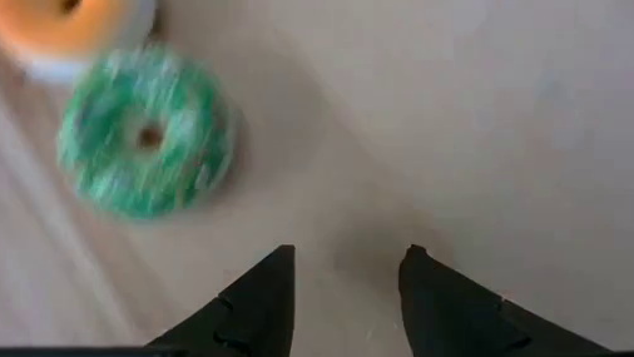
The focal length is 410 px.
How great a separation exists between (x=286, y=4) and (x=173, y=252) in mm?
85

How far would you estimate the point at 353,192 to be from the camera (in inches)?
4.74

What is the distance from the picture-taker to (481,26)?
4.96 inches

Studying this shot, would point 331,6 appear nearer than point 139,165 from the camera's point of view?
No

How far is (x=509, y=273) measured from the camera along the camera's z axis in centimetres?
11.3

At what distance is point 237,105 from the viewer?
0.128 m

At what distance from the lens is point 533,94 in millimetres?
121

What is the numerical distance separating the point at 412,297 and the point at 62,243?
10.7cm

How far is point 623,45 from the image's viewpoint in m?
0.122

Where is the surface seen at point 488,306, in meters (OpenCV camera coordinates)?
(0.031, 0.023, 0.071)

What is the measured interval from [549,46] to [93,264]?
0.154 m

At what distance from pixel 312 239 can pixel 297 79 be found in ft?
0.163

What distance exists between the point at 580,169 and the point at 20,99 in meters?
0.176

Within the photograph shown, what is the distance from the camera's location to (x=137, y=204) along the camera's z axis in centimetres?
10.7

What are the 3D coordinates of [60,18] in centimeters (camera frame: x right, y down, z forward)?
(-7.4, -4.6, 11.8)

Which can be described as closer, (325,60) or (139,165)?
(139,165)

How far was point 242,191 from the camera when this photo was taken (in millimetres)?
123

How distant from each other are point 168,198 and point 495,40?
106 mm

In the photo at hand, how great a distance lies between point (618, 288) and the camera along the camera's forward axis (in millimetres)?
111

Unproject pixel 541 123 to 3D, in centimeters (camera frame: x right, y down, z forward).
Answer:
(6.6, -1.6, 12.0)
